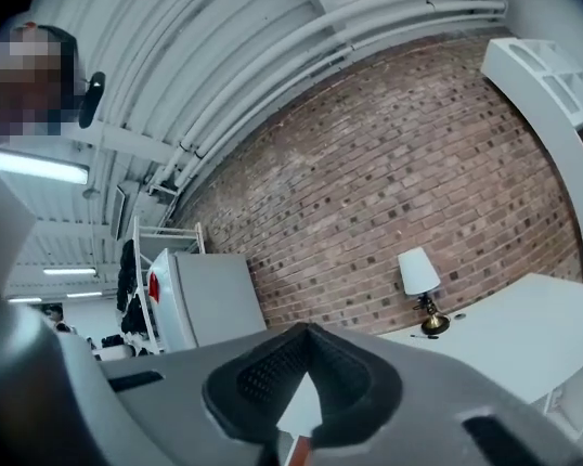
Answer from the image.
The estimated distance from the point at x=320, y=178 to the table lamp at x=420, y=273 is 755 mm.
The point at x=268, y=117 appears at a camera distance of 1295 mm.
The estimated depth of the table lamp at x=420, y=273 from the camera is 522 mm.
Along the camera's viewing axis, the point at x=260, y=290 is 1155 mm out.
